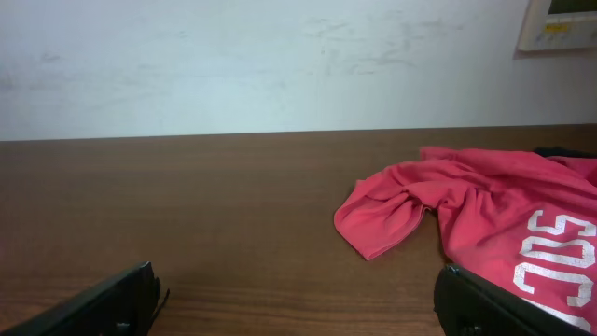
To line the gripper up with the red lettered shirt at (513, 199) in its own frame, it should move 23.7 cm to the right and 9.7 cm down.
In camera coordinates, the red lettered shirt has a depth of 32.9 cm.
